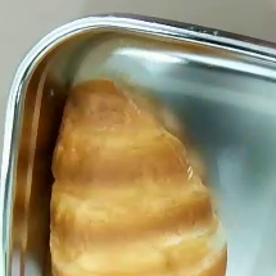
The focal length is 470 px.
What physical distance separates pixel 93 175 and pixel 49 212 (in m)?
0.032

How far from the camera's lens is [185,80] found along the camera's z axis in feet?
0.580

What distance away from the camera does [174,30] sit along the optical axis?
0.392ft

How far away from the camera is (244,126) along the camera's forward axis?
18.1cm

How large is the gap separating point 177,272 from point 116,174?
0.138ft

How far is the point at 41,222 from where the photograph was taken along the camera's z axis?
17.5 centimetres

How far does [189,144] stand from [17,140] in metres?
0.075

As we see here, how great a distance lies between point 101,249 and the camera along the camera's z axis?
0.521 ft

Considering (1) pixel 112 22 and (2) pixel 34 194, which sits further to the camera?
(2) pixel 34 194

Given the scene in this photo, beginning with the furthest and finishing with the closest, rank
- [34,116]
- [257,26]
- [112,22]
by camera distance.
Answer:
[257,26]
[34,116]
[112,22]

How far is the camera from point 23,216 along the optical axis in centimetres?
15.8

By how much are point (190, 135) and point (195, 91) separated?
18 mm

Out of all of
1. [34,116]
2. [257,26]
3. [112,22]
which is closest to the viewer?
[112,22]

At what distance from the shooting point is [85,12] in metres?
0.175

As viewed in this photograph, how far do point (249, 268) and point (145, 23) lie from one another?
0.130m

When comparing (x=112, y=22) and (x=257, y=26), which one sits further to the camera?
(x=257, y=26)

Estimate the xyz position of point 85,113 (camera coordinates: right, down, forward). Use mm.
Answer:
(-18, -9, 161)

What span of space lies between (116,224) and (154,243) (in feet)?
0.049

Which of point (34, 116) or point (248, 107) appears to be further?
point (248, 107)

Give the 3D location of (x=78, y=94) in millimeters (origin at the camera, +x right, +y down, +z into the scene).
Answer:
(-21, -16, 166)

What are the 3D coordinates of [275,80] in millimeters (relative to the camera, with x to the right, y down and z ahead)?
(53, -23, 172)

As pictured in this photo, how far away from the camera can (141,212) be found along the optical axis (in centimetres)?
15.9

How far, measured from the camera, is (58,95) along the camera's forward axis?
0.165 metres
